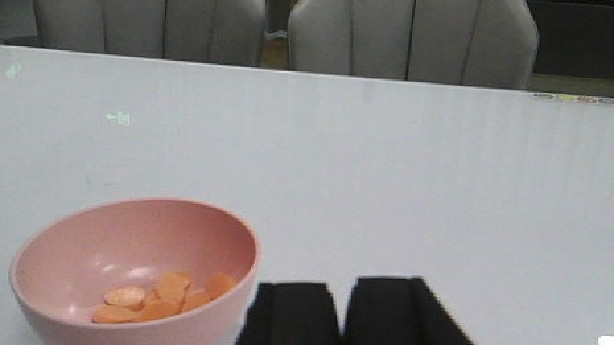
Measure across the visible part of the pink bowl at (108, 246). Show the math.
Real span ~ 12.5 cm
Edges: (24, 314), (259, 255)
Span in pixels = sqrt((259 - 24)**2 + (314 - 255)**2) = 242 px
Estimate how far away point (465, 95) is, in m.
0.853
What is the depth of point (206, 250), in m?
0.424
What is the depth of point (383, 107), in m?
0.797
